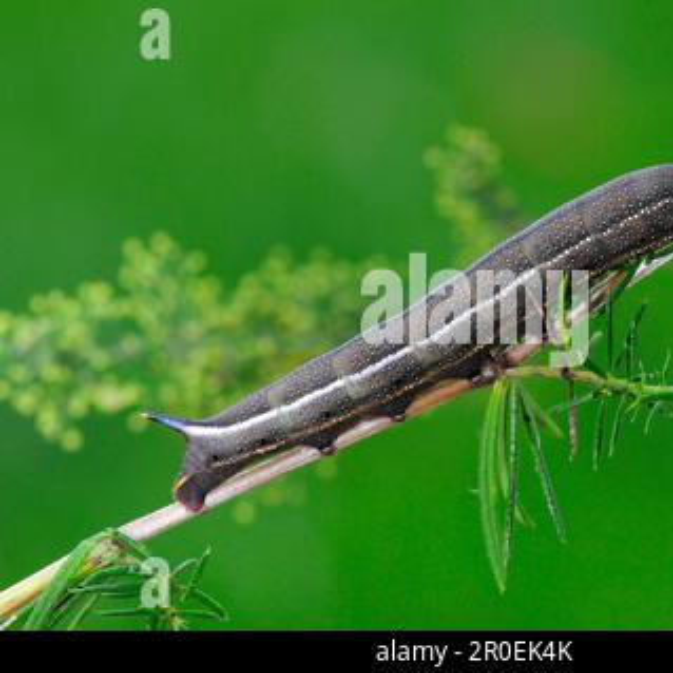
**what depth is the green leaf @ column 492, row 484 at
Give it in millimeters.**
166mm

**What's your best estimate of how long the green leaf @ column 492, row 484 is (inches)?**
0.6in

